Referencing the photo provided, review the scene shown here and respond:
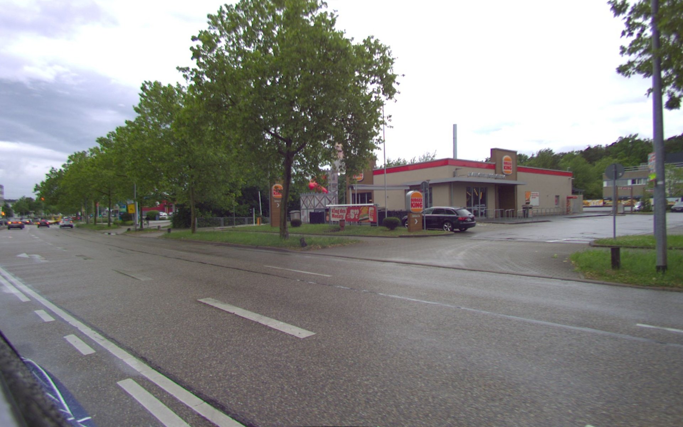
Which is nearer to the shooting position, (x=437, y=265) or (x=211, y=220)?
(x=437, y=265)

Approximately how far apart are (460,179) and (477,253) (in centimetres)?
1732

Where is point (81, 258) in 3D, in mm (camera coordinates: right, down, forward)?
(-10131, 1793, 14146)

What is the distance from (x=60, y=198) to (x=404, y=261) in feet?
239

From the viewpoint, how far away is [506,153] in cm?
3514

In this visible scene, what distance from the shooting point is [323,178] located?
2066 cm

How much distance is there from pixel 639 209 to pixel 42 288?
224ft

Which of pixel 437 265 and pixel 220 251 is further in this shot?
pixel 220 251

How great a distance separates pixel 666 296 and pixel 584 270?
1.86 m

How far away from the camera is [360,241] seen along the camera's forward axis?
57.4 feet

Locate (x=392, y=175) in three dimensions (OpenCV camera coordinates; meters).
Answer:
(5.61, -3.59, 35.18)

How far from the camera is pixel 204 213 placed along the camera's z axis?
4087 centimetres

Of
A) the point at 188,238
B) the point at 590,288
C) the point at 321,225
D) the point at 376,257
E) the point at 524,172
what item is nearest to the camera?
the point at 590,288

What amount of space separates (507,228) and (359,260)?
48.7 ft

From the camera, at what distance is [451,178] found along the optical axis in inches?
1174

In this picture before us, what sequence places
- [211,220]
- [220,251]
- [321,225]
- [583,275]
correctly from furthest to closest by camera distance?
1. [211,220]
2. [321,225]
3. [220,251]
4. [583,275]

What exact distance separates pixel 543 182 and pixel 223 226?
121ft

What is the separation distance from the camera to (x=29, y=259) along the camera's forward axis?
13.8 m

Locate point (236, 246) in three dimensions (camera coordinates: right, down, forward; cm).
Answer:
(-547, 179, 1935)

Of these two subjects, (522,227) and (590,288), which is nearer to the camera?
(590,288)

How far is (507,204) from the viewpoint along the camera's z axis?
121 feet

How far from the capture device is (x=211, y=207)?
41228mm

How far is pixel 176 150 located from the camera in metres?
24.3
